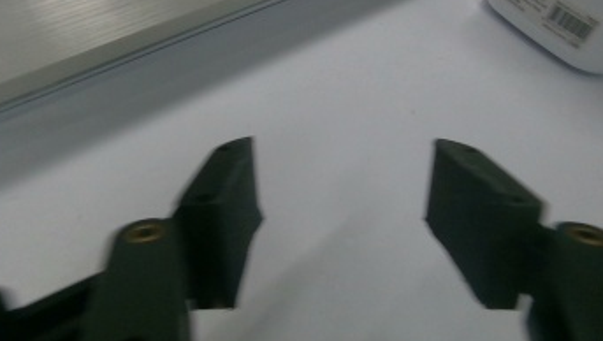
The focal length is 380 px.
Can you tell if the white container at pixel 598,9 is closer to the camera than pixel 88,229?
no
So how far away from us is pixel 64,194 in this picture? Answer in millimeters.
Depth: 158 mm.
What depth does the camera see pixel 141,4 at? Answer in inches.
Looks like 8.4 in.
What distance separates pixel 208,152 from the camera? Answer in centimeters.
It's roughly 17.4 cm from the lens.
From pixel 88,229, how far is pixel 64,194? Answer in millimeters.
They're about 21 mm apart.
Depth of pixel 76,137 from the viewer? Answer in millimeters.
I'd estimate 175 mm.
